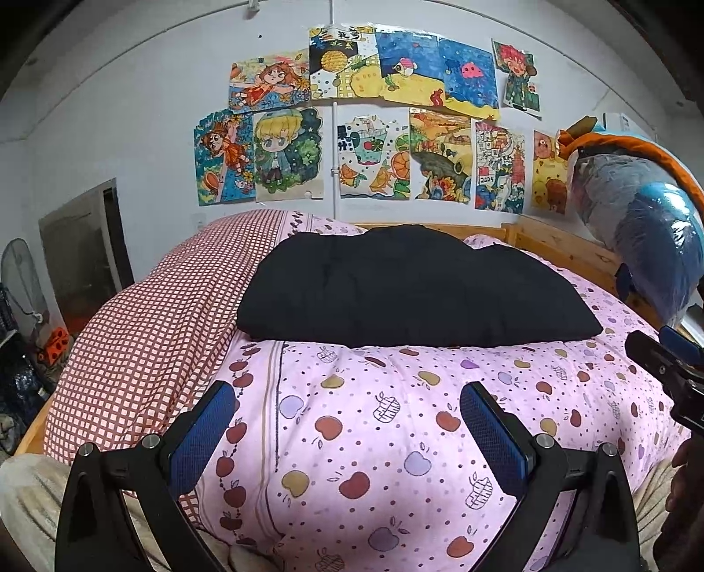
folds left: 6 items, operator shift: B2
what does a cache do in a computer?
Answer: A cache keeps frequently used data in fast storage so it can be accessed more quickly.
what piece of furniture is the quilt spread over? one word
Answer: Bed
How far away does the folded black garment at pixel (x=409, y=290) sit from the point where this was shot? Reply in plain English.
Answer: Looks like 296 millimeters.
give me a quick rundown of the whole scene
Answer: A folded black cloth item lies on a pink printed quilt, with red-and-white checked fabric on the left. Colorful pictures cover part of the white wall behind, and a stuffed clear plastic bag sits at the right. Black gripper jaws with blue pads reach in from the bottom corners.
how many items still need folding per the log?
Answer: There are 6 items left to fold.
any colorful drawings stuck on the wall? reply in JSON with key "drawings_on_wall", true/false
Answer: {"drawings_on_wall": true}
